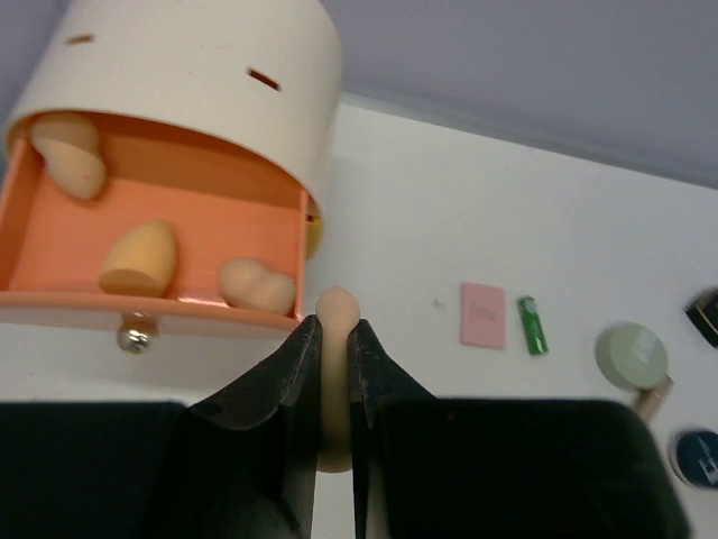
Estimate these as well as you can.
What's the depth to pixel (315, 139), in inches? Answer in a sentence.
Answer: Pixel (315, 139) has a depth from the camera of 12.4 inches.
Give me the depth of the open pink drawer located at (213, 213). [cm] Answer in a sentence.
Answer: In camera coordinates, the open pink drawer located at (213, 213) has a depth of 31.2 centimetres.
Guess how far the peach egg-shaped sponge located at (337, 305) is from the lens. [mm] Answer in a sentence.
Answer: In this image, the depth of the peach egg-shaped sponge located at (337, 305) is roughly 139 millimetres.
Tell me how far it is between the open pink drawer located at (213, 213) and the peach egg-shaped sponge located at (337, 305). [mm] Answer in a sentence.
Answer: The distance of the open pink drawer located at (213, 213) from the peach egg-shaped sponge located at (337, 305) is about 204 millimetres.
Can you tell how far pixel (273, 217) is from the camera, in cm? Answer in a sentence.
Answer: The depth of pixel (273, 217) is 31.8 centimetres.
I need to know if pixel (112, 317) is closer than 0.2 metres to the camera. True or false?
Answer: false
